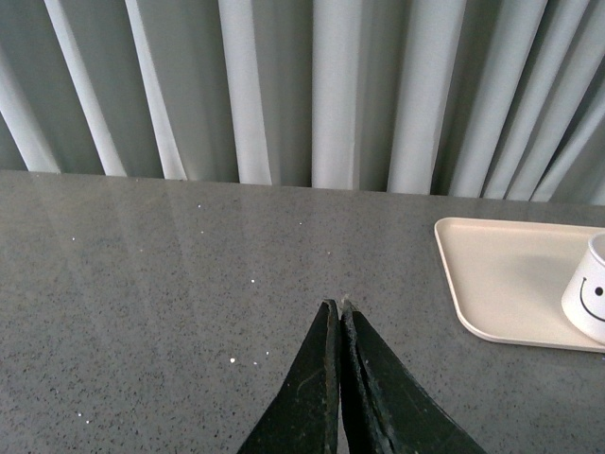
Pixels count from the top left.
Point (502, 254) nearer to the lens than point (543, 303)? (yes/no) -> no
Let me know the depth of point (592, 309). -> 37.0 cm
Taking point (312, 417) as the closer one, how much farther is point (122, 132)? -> 58.8 cm
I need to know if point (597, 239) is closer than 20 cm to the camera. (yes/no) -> no
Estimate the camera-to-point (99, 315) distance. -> 40.5 cm
